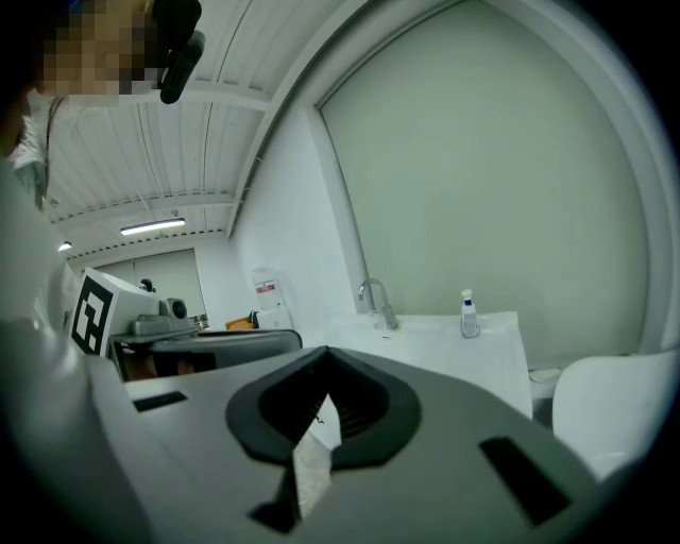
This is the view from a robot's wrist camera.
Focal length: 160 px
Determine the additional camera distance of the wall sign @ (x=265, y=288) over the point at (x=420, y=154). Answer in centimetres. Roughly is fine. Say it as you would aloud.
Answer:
ninety centimetres
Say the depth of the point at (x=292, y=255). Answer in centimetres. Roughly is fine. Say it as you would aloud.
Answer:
one hundred thirty-five centimetres
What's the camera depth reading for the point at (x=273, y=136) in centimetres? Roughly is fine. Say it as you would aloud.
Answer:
one hundred thirty-one centimetres
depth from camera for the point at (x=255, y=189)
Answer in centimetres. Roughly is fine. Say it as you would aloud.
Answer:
one hundred eighty-four centimetres
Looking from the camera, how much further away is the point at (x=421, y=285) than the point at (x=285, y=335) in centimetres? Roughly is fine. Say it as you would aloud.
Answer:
sixty-five centimetres
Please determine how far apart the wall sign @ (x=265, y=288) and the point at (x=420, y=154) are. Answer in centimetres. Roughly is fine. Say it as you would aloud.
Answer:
one hundred sixty-two centimetres
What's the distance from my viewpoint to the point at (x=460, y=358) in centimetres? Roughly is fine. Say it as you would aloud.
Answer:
thirty-nine centimetres
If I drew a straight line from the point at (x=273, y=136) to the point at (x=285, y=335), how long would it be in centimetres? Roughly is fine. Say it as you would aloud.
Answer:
one hundred ninety-eight centimetres
